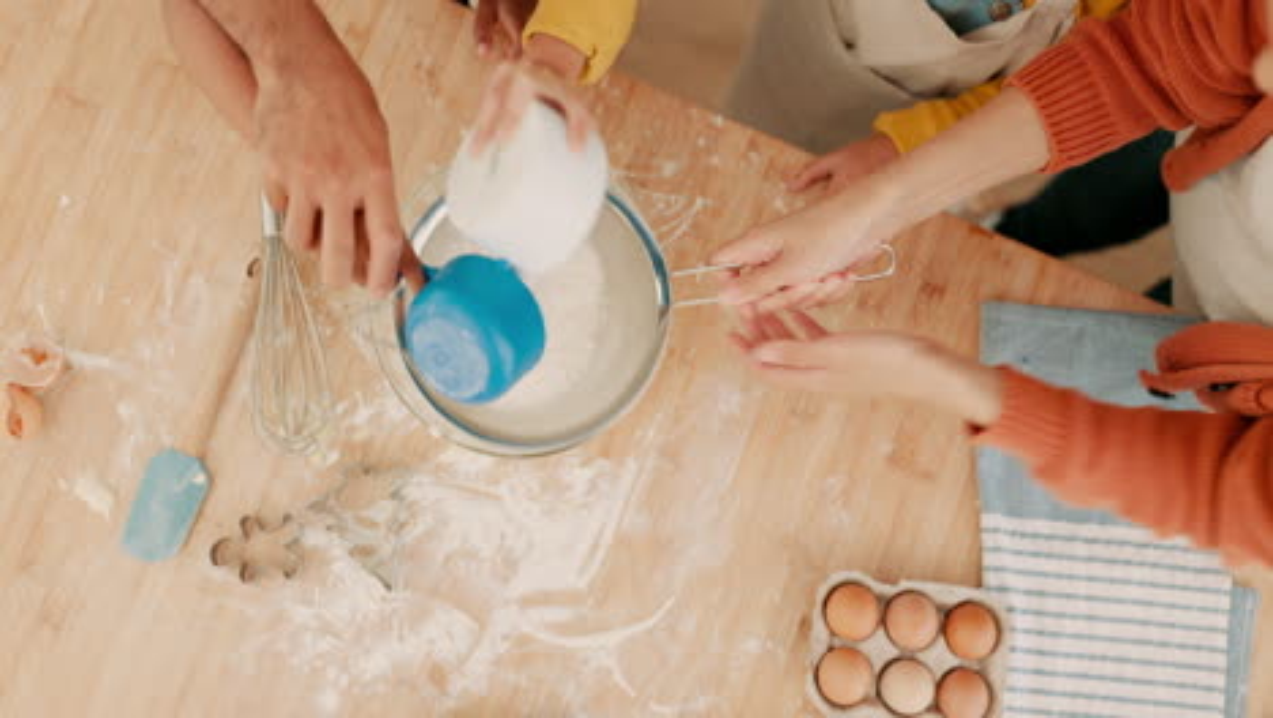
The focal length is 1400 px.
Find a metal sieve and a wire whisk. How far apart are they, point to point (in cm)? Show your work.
Metal sieve: pixel (605, 363), depth ~ 100.6 cm
Wire whisk: pixel (286, 352), depth ~ 103.3 cm
Gap across the image ~ 23.5 cm
Depth gap = 103.3 - 100.6 = 2.7 cm
Distance = sqrt(gap across the image**2 + depth gap**2) = sqrt(23.5**2 + 2.7**2) = 23.7 cm
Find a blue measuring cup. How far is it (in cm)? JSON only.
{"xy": [474, 330], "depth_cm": 85.1}
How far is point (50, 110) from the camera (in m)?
1.043
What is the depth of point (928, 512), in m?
1.045
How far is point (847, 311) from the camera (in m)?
1.055
